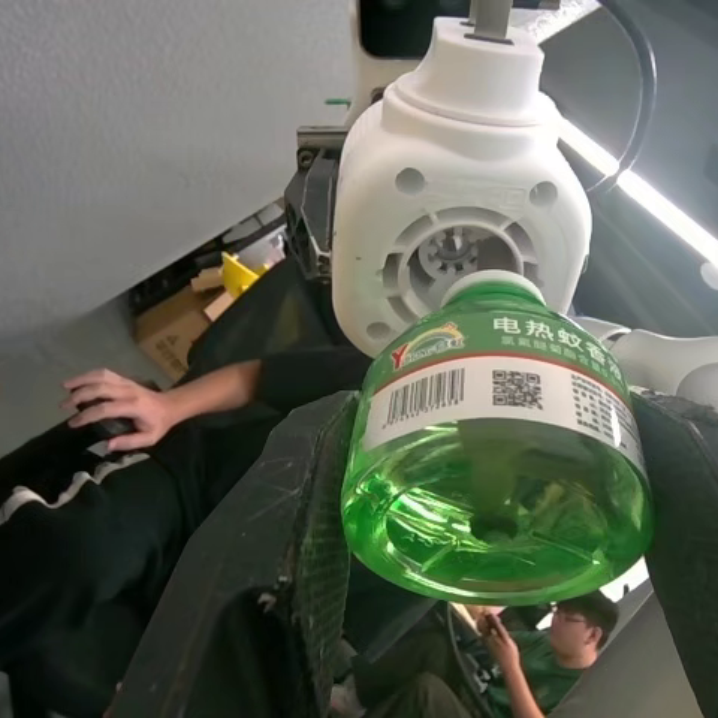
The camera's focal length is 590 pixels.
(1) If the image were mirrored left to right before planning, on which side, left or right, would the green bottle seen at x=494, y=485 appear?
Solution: left
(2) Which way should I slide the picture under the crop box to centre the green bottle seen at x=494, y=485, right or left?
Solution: left
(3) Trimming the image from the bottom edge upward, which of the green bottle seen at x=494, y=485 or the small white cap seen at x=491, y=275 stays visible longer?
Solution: the small white cap
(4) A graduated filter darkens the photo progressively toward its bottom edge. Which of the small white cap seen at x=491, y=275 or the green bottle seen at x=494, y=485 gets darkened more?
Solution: the green bottle
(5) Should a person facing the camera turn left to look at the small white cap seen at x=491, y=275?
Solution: yes
